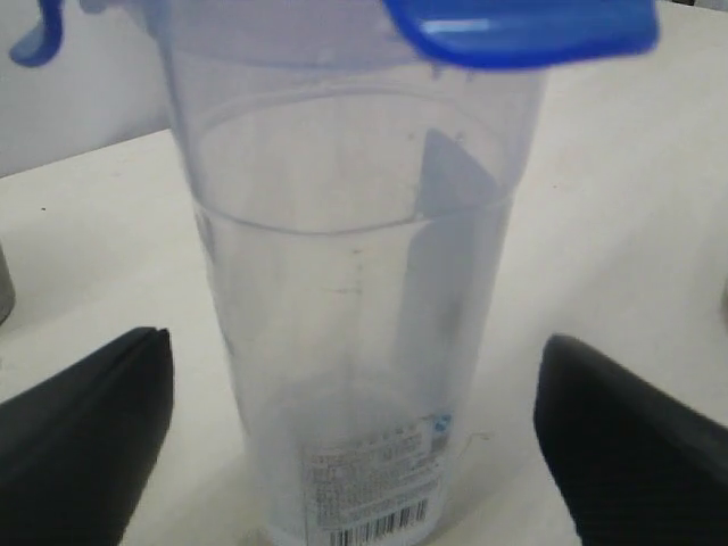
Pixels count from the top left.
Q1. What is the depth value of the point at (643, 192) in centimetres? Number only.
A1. 36.5

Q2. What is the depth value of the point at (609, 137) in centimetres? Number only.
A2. 43.5

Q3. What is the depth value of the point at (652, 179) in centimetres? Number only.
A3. 38.1

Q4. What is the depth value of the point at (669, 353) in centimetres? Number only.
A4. 24.8

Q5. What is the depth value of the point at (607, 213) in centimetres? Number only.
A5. 34.5

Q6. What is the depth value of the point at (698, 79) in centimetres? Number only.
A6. 54.9

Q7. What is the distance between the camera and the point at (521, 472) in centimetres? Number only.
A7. 20.0

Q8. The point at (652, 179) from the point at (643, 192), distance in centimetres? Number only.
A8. 2.4

